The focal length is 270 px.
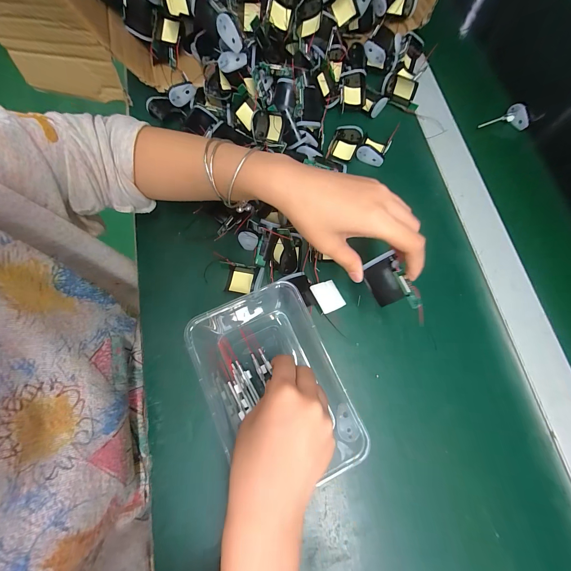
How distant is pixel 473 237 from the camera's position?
33.1 centimetres

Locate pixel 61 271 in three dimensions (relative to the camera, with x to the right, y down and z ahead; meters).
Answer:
(-0.189, -0.012, 0.231)

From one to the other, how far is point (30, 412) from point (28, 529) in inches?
2.55

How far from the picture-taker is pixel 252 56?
352 mm

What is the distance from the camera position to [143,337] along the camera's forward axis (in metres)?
0.298

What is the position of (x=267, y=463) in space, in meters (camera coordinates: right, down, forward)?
(-0.011, 0.112, 0.173)

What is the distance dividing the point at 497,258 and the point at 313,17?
0.360m

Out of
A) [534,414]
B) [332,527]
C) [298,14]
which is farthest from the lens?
[298,14]

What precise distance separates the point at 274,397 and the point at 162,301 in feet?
0.617

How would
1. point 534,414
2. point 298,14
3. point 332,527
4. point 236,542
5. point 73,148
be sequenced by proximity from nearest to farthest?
point 236,542
point 73,148
point 332,527
point 534,414
point 298,14

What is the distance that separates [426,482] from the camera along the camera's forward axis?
0.263 meters

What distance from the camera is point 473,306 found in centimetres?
30.8

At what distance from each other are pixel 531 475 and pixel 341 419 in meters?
0.186

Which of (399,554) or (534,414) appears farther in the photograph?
(534,414)

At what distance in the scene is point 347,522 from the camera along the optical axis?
9.97 inches

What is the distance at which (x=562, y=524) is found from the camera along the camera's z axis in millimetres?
250

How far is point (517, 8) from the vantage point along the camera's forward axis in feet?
1.974

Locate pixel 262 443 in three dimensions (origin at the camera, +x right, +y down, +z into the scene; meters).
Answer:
(-0.015, 0.103, 0.178)

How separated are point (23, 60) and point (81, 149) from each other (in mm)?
340

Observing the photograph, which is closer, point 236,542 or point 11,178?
point 236,542

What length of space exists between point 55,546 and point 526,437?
1.283ft

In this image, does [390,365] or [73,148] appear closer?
[73,148]

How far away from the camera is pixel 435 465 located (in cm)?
26.5
